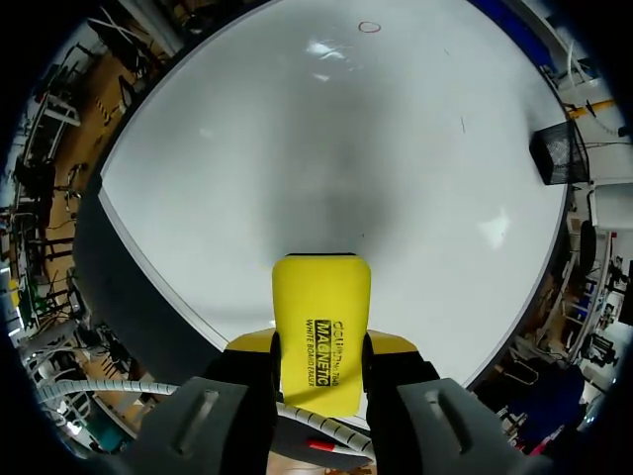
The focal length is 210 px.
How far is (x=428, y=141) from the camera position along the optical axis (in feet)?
0.538

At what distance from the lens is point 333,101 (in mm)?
157

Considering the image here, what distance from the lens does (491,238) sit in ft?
0.578

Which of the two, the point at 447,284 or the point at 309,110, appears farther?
the point at 447,284

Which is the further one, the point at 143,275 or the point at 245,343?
the point at 143,275

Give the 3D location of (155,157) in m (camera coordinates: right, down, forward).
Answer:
(-0.174, -0.088, 0.154)

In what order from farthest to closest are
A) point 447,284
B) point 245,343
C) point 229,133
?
point 447,284
point 229,133
point 245,343

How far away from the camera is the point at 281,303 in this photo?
0.324 feet

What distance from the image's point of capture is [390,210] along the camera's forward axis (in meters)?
0.168

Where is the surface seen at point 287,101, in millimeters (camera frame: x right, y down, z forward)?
(-31, -127, 156)

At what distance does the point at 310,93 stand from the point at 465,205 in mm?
184

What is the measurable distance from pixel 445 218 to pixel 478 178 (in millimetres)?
68

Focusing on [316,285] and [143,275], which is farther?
[143,275]

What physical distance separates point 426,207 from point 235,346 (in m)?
0.179

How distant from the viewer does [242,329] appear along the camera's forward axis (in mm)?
173

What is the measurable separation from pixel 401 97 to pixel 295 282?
0.195 meters

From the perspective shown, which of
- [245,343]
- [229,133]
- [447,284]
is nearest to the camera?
[245,343]

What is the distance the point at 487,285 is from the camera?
0.595 ft

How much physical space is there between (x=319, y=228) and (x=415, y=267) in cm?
9.3

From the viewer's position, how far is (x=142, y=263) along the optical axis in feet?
0.533

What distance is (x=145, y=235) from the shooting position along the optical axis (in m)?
0.160

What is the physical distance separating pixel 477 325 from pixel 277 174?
0.274 meters

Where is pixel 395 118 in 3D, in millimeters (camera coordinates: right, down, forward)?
(68, -115, 161)
